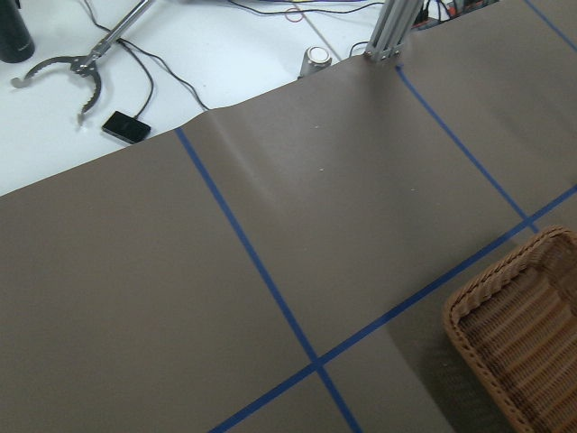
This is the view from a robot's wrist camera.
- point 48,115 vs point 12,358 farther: point 48,115
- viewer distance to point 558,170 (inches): 27.9
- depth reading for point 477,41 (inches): 32.2
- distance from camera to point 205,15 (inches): 35.2
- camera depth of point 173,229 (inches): 22.5
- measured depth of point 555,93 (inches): 31.0
